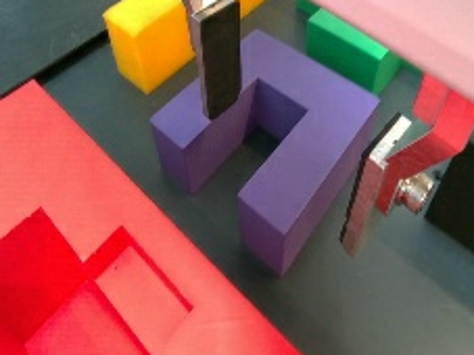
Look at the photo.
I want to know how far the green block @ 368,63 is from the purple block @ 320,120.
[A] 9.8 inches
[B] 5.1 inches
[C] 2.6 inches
C
